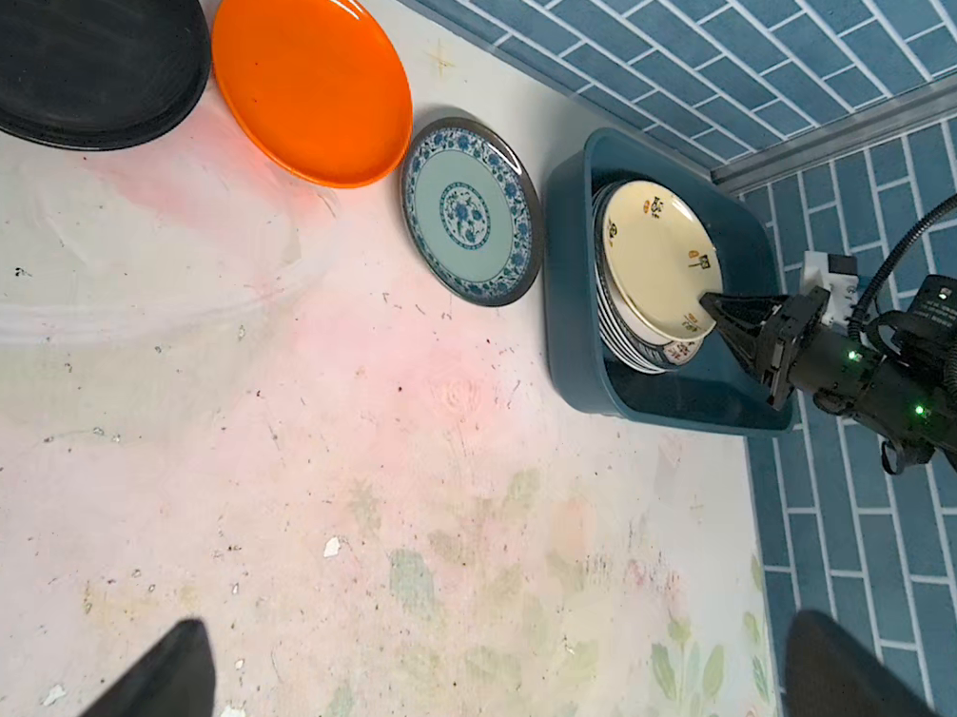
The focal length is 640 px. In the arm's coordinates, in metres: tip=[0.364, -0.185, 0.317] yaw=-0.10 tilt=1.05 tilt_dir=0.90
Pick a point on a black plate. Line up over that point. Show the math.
Black plate: pixel (42, 12)
Where the gripper would land: (46, 566)
Offset right in the picture ≈ -0.056 m
Offset up in the picture ≈ 0.260 m
Picture right, in the arm's axes = (cos(yaw), sin(yaw)) = (cos(-0.10), sin(-0.10)) = (0.995, -0.100)
Picture up, in the arm's axes = (-sin(yaw), cos(yaw)) = (0.100, 0.995)
Move = offset right × picture right + offset up × picture up = -0.056 × (0.995, -0.100) + 0.260 × (0.100, 0.995) = (-0.030, 0.264) m
Goal = tip + move = (0.364, -0.185) + (-0.030, 0.264) = (0.334, 0.079) m
Length of the move = √((-0.030)² + 0.264²) = 0.266 m
Lined up before the move (within 0.02 m)? 0.266 ≥ 0.02, so no
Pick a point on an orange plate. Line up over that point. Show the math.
Orange plate: pixel (302, 51)
Where the gripper would land: (46, 566)
Offset right in the picture ≈ 0.088 m
Offset up in the picture ≈ 0.310 m
Picture right, in the arm's axes = (cos(yaw), sin(yaw)) = (cos(-0.10), sin(-0.10)) = (0.995, -0.100)
Picture up, in the arm's axes = (-sin(yaw), cos(yaw)) = (0.100, 0.995)
Move = offset right × picture right + offset up × picture up = 0.088 × (0.995, -0.100) + 0.310 × (0.100, 0.995) = (0.119, 0.300) m
Goal = tip + move = (0.364, -0.185) + (0.119, 0.300) = (0.483, 0.115) m
Length of the move = √(0.119² + 0.300²) = 0.323 m
Lined up before the move (within 0.02 m)? 0.323 ≥ 0.02, so no
